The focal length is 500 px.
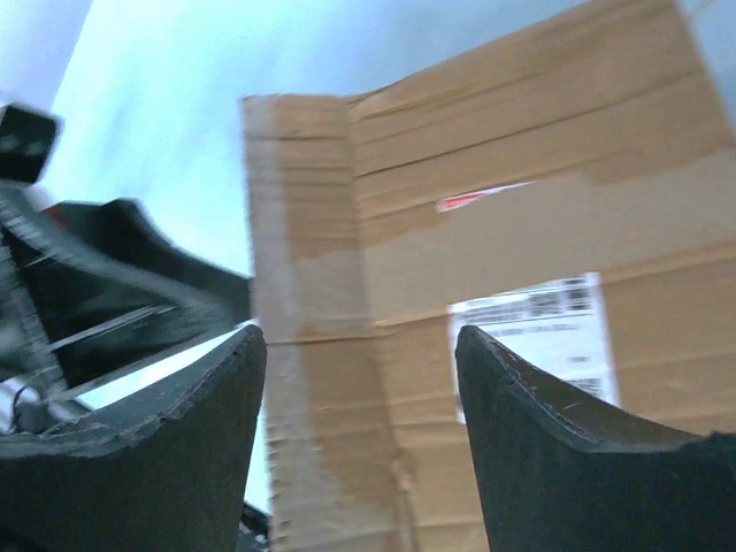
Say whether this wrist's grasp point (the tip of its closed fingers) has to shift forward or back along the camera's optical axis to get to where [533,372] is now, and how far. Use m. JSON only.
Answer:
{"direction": "back", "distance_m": 0.044}

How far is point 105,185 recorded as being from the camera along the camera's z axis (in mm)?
572

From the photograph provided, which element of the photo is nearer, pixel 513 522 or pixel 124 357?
pixel 513 522

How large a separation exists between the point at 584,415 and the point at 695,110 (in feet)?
0.770

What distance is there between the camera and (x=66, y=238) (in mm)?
225

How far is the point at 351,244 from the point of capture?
0.286 meters

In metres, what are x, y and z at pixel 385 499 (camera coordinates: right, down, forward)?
(0.009, 0.113, 0.250)

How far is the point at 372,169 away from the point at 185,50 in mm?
394

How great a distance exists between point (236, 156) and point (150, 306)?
1.073ft

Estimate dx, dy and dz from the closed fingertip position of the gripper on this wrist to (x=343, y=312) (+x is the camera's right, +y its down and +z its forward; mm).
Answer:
(-11, 2, 124)

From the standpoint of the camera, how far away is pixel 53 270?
0.217 meters

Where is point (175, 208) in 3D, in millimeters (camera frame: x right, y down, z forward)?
(-209, -73, 533)

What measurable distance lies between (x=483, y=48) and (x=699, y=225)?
15.9 centimetres

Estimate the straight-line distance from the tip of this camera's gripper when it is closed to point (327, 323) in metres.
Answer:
0.121

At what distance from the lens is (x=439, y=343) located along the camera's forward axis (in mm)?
262

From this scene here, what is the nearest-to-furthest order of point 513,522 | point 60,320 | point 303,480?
point 513,522, point 60,320, point 303,480

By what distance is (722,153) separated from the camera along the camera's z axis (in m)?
0.237

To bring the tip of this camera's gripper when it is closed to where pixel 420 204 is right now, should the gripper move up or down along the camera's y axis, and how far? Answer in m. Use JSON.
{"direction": "up", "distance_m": 0.059}

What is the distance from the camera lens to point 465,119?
0.951 ft

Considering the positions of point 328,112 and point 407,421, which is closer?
point 407,421

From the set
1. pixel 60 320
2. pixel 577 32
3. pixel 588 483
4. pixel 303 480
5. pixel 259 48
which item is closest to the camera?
pixel 588 483

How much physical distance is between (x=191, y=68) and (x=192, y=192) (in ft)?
0.490

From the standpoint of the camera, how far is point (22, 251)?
0.215 meters

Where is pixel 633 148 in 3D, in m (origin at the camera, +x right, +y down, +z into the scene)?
(0.135, -0.065, 0.253)

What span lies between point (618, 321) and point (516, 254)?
0.189ft

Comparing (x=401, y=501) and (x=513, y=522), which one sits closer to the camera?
(x=513, y=522)

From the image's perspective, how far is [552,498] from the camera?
7.4 centimetres
